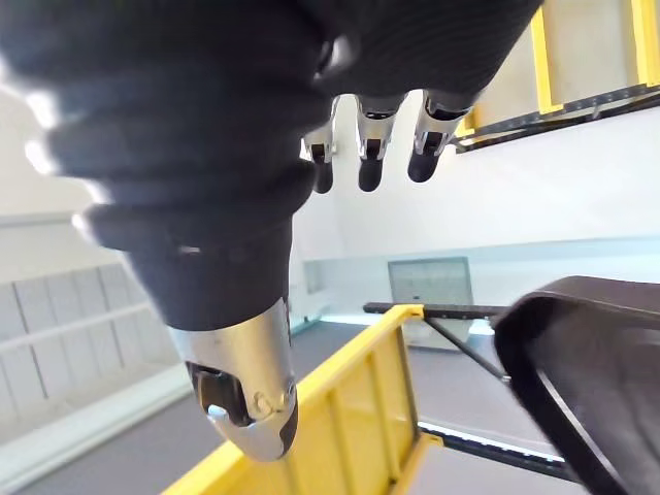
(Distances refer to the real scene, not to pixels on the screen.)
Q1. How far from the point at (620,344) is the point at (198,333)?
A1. 26.1 centimetres

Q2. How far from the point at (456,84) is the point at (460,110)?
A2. 5.9 centimetres

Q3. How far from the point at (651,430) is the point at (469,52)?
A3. 28.8 centimetres

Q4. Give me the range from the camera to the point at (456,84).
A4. 7.0 centimetres

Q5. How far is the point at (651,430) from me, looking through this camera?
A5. 20.4 centimetres

